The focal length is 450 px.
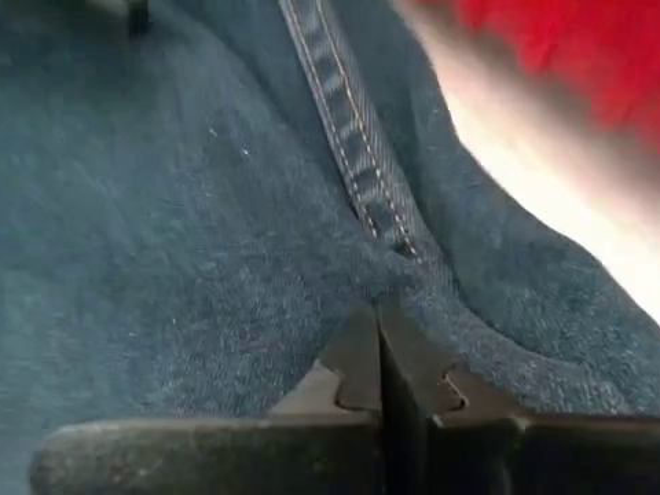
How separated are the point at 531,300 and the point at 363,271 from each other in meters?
0.041

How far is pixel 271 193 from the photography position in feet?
0.416

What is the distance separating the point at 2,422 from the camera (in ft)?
0.345

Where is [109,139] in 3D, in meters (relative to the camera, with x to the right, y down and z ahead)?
(-0.070, -0.034, 0.142)

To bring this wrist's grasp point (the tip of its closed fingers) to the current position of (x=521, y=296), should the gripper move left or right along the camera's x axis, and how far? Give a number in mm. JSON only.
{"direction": "right", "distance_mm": 36}

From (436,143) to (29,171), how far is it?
12.4 centimetres

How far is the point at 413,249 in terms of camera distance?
0.388 ft

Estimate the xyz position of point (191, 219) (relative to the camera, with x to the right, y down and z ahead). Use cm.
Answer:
(-3.9, -0.8, 12.6)

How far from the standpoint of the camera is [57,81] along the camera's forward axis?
154 millimetres

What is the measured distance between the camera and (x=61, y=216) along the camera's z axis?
5.05 inches

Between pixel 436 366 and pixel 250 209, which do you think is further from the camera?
pixel 250 209

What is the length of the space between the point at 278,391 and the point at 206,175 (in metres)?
0.066

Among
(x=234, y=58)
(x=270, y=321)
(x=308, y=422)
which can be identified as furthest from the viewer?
(x=234, y=58)

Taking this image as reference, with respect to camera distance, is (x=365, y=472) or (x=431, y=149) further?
(x=431, y=149)

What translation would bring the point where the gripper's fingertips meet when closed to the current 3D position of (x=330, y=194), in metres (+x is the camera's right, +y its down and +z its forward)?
(-0.011, -0.034, 0.017)

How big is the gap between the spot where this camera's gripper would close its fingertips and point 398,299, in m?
0.008

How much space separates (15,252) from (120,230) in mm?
30

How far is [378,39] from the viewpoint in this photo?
14.8 cm

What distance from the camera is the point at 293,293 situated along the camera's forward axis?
0.114 metres

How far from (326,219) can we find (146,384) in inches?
2.43

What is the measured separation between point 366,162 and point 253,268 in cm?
4.4

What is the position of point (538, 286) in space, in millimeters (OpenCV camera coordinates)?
(51, 10, 109)

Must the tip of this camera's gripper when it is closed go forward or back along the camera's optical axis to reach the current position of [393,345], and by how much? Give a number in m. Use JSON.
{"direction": "back", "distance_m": 0.028}

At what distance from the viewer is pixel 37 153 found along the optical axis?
0.140m

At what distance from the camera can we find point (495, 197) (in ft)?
0.398

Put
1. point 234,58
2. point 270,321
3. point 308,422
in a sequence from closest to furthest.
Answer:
1. point 308,422
2. point 270,321
3. point 234,58

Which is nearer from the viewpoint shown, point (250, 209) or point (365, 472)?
point (365, 472)
